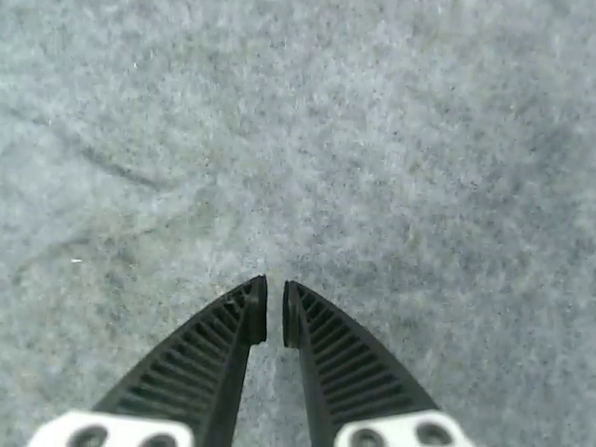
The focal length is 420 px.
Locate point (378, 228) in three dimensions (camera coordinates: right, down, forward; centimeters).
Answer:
(3.1, 0.2, 17.8)

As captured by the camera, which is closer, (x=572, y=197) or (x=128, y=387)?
(x=128, y=387)

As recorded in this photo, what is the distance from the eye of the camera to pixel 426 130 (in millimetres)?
185

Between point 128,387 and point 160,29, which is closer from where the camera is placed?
point 128,387

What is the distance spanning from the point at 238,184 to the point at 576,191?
0.147 metres

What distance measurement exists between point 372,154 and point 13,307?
0.514 ft

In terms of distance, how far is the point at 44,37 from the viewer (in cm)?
17.5

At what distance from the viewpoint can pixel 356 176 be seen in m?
0.181

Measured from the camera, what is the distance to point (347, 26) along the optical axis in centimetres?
18.7

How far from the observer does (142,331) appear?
0.165m

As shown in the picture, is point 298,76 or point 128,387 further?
point 298,76

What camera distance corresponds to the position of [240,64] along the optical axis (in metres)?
0.182

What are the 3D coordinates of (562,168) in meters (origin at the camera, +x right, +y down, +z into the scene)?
(0.112, -0.025, 0.186)

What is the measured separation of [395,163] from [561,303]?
0.092m

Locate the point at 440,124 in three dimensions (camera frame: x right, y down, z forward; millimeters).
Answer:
(59, -44, 185)

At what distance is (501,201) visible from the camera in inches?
7.19

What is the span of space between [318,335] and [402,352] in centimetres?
7.8

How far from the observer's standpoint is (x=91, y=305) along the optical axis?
16.5 centimetres

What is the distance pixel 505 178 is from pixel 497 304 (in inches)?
2.14

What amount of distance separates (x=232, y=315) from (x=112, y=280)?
2.94 inches

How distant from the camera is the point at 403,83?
186mm
